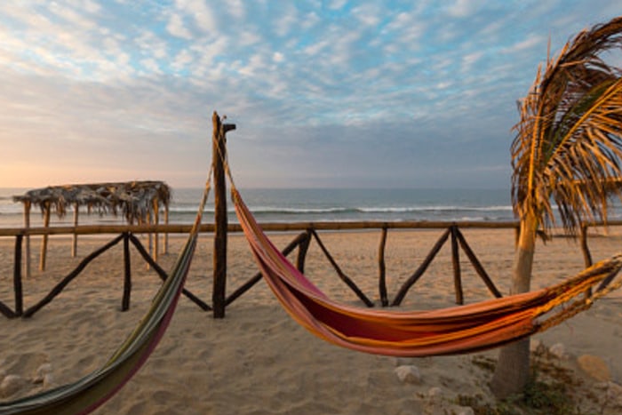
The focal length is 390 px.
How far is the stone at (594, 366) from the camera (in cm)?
274.2
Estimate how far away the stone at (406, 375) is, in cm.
259.6
